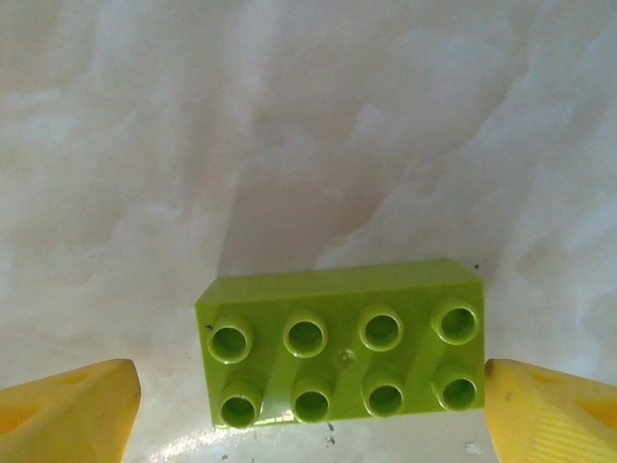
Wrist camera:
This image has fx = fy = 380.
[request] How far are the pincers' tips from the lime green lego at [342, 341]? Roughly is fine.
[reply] 0.02 metres.
